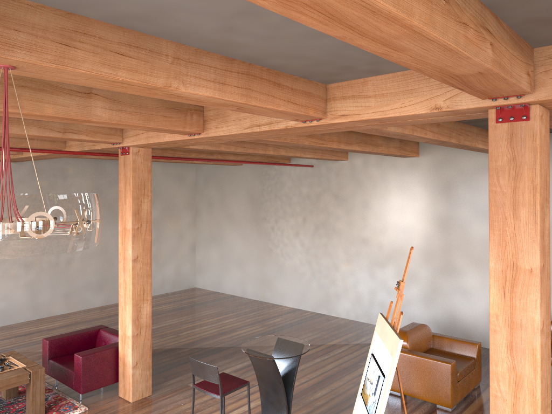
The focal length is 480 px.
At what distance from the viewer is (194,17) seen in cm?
227

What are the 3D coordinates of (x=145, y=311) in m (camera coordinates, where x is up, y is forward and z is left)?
(-1.56, 5.89, 1.61)

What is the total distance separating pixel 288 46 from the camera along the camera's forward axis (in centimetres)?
273

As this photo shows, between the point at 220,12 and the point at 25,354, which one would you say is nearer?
the point at 220,12

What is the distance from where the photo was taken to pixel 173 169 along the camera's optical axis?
39.2ft

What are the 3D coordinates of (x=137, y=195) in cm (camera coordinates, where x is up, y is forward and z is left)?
(-13, 581, 169)

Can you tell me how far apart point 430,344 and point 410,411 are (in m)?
1.16

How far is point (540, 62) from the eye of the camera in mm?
2761

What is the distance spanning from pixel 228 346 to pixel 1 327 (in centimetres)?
447

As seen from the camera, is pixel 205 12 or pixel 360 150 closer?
pixel 205 12

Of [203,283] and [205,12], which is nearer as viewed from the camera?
[205,12]

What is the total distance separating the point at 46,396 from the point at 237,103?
494 cm

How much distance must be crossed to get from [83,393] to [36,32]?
4888mm

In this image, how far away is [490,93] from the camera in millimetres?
2766

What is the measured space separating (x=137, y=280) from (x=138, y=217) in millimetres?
766

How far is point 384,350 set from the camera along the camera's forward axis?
3465 mm

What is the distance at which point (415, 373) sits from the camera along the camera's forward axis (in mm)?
5736

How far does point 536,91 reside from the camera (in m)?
2.78

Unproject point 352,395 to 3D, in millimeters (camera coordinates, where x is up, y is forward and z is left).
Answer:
(-2616, 5921, -952)

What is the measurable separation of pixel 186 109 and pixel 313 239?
5948mm

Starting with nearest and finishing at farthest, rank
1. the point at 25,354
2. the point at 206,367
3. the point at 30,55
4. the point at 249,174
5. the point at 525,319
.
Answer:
1. the point at 30,55
2. the point at 525,319
3. the point at 206,367
4. the point at 25,354
5. the point at 249,174

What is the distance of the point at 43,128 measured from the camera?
16.3ft

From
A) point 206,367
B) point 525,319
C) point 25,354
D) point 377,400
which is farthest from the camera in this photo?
point 25,354
